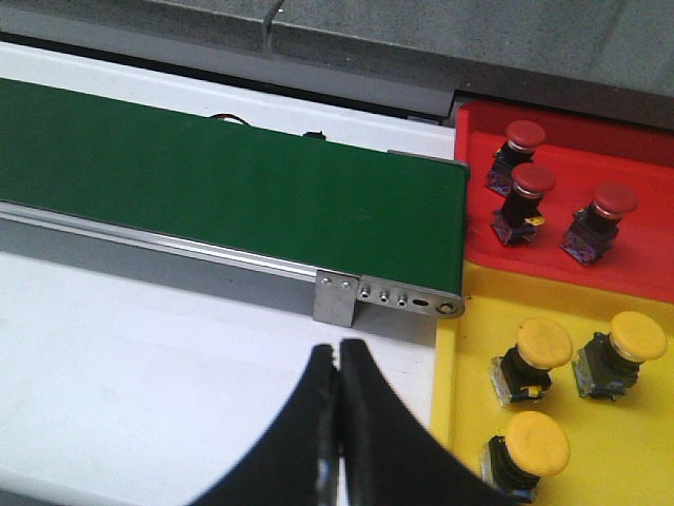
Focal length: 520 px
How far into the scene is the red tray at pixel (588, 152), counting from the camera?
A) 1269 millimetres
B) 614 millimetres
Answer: B
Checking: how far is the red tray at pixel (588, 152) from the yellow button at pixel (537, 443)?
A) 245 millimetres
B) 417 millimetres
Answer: B
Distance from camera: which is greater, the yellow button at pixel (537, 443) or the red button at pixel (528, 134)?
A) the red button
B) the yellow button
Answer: A
